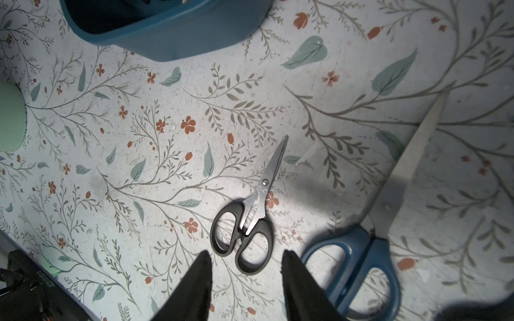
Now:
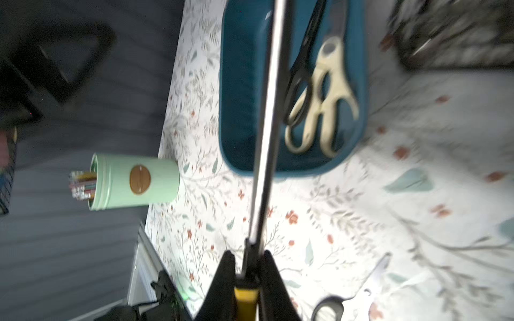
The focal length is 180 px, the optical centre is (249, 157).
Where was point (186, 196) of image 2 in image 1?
[40, 135]
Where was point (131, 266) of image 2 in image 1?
out of view
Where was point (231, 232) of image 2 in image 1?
[113, 165]
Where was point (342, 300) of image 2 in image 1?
[243, 199]
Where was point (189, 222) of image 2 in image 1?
[50, 170]
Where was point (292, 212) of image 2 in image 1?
[189, 118]
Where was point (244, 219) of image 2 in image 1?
[129, 144]
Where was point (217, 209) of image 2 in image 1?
[90, 141]
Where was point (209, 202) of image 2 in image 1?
[77, 134]
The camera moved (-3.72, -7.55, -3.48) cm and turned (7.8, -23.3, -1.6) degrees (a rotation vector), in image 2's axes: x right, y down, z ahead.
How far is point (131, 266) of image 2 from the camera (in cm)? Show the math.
In image 1: out of view, so can't triangulate
Estimated depth ≈ 61.5 cm
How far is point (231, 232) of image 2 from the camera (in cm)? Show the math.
In image 1: (113, 165)
Lens distortion: small, but non-square pixels can throw off triangulation
Estimated depth ≈ 29.7 cm
